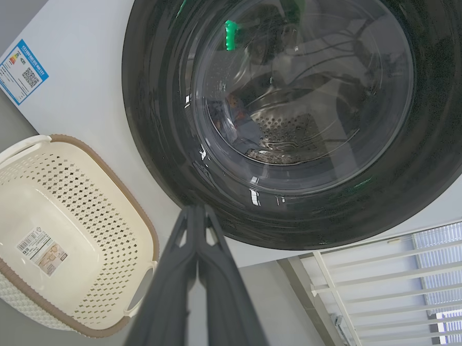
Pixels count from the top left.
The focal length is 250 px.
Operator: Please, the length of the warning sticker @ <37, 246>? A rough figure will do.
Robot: 0.08 metres
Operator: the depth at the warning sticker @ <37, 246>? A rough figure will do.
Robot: 0.42 metres
